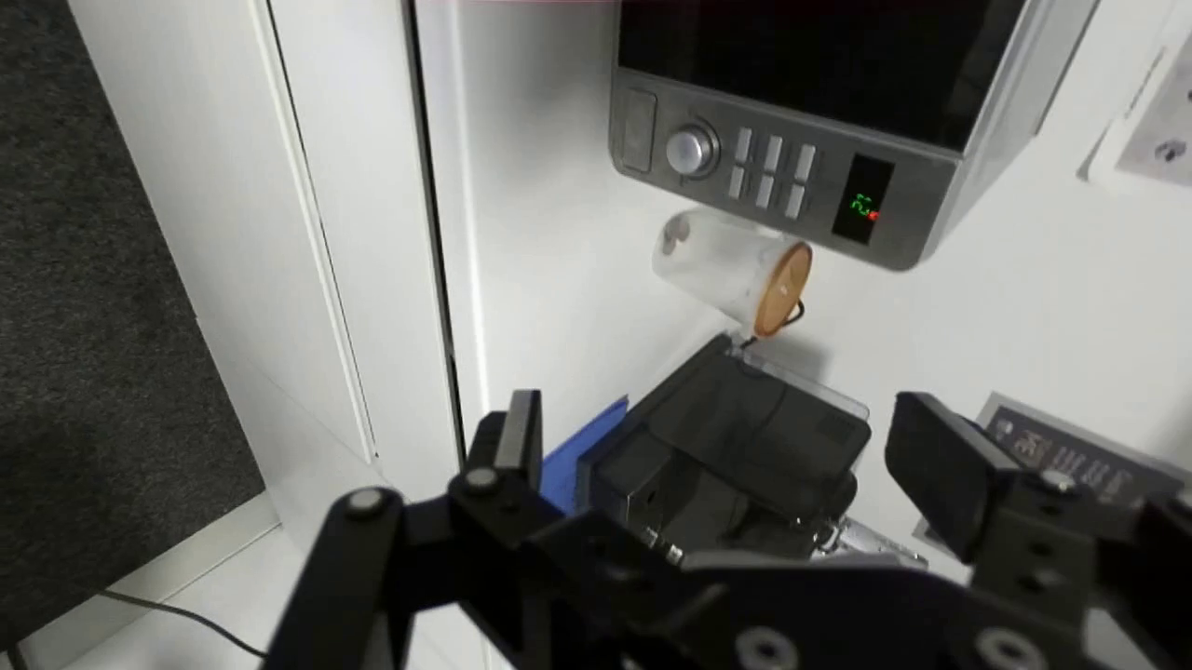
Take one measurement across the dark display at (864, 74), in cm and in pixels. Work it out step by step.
Physical size ≈ 20.7 cm
Opposite edges: (656, 74), (994, 74)
Size in pixels = 994 - 656 = 338 px
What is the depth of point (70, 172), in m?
0.977
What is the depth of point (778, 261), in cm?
61.4
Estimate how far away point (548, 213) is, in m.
0.502
